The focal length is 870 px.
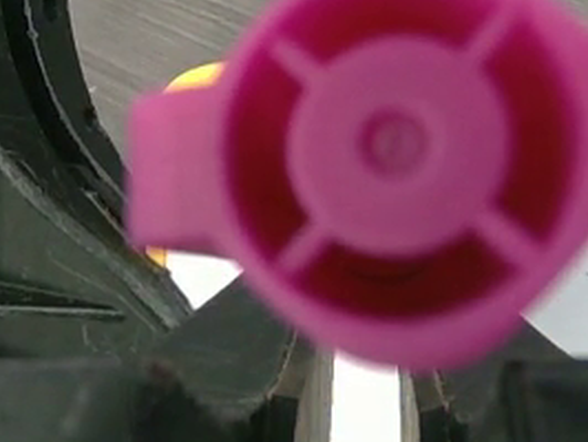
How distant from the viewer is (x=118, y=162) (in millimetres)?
236

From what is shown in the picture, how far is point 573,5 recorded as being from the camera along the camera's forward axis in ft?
1.042

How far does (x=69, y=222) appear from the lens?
0.212 meters

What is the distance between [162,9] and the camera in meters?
0.401

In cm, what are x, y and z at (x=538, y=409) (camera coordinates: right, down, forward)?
(1.0, 0.8, 3.6)

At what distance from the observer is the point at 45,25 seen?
0.743 ft

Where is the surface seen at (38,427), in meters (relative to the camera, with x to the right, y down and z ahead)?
(-0.010, 0.008, 0.035)

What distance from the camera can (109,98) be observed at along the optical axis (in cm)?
39.9

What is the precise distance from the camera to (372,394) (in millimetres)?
313

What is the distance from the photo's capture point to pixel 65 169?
223 mm

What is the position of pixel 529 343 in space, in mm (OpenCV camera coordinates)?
(23, 12, 83)

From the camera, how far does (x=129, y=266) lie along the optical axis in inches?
8.44
